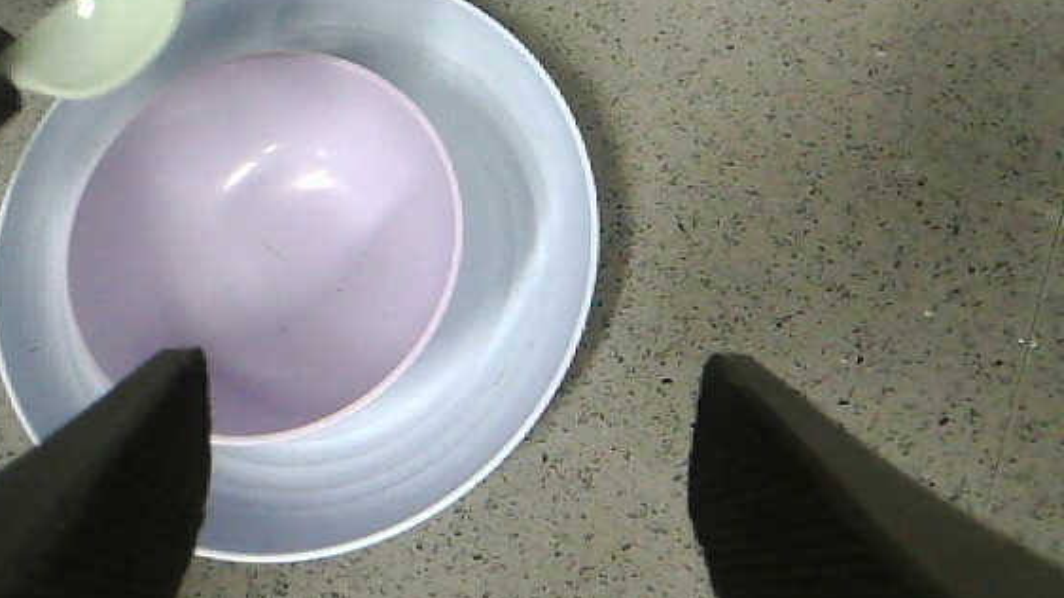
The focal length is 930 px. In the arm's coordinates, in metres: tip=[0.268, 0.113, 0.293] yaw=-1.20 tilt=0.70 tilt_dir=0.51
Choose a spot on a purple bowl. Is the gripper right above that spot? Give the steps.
Purple bowl: pixel (271, 216)
Where the gripper would land: (516, 467)
Gap right in the image ≈ -0.091 m
Gap up in the image ≈ 0.089 m
Image right, in the arm's axes = (cos(yaw), sin(yaw)) = (cos(-1.20), sin(-1.20)) = (0.362, -0.932)
Image up, in the arm's axes = (-sin(yaw), cos(yaw)) = (0.932, 0.362)
Move = gap right × image right + gap up × image up = -0.091 × (0.362, -0.932) + 0.089 × (0.932, 0.362) = (0.050, 0.117) m
New position = tip + move = (0.268, 0.113) + (0.050, 0.117) = (0.318, 0.230) m
Distance to move = √(0.050² + 0.117²) = 0.127 m
Lined up (within 0.02 m)? 0.127 ≥ 0.02, so no
